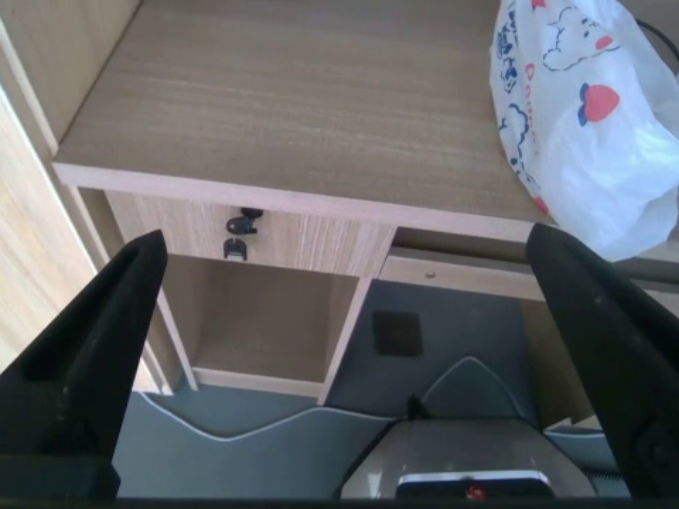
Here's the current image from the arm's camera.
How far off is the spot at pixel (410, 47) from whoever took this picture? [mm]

I'd estimate 564 millimetres.

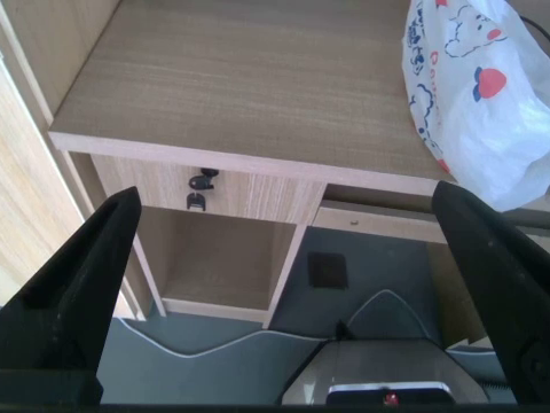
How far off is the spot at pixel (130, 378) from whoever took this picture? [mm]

I'd estimate 889 millimetres.

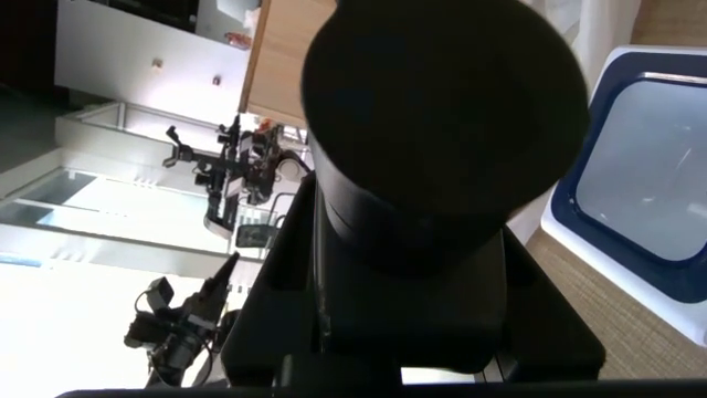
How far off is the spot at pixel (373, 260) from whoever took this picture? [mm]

I'd estimate 66 millimetres.

